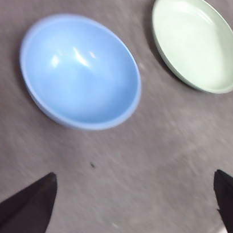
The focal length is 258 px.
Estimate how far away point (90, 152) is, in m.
0.319
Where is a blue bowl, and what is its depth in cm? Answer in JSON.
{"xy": [80, 72], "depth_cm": 33.7}
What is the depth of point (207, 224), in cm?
36.6
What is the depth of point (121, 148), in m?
0.342
